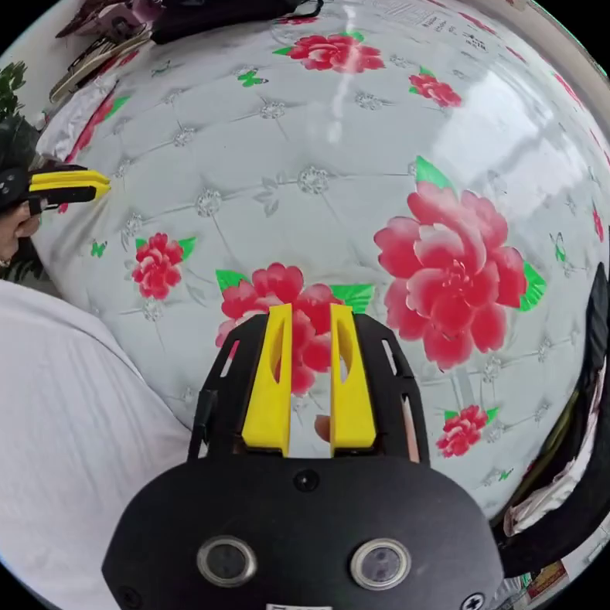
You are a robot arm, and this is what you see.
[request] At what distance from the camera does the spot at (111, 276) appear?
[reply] about 22.5 cm
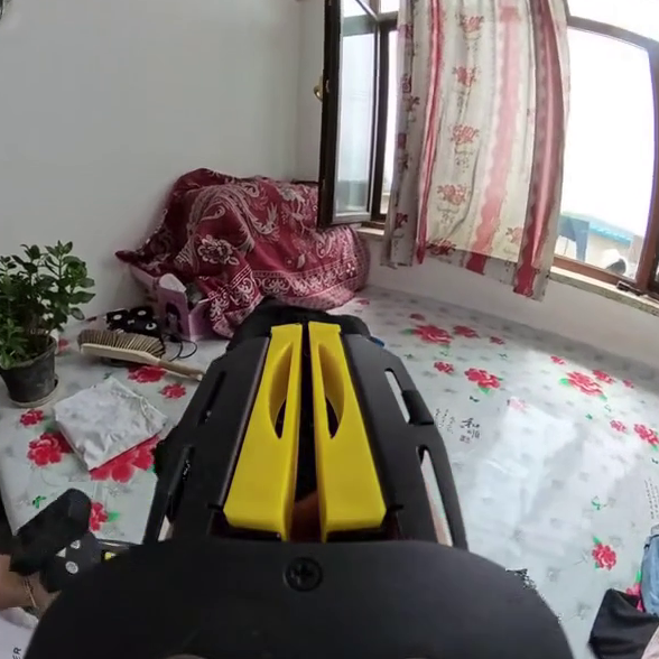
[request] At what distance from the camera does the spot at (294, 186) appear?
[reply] about 157.1 cm
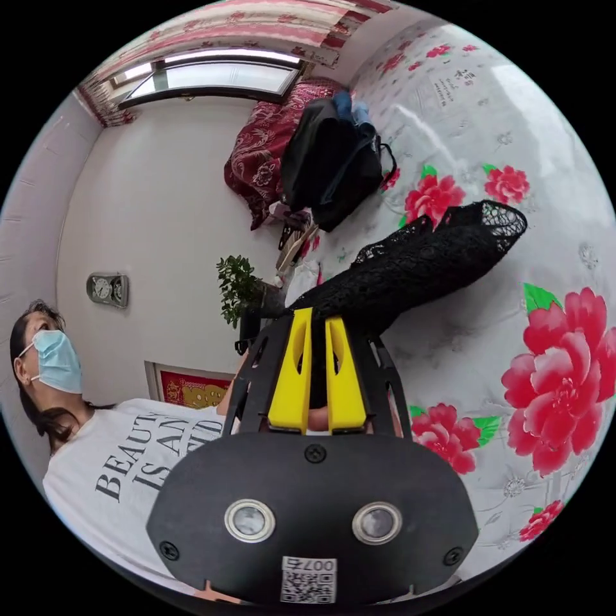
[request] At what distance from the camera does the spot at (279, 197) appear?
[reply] about 102.6 cm
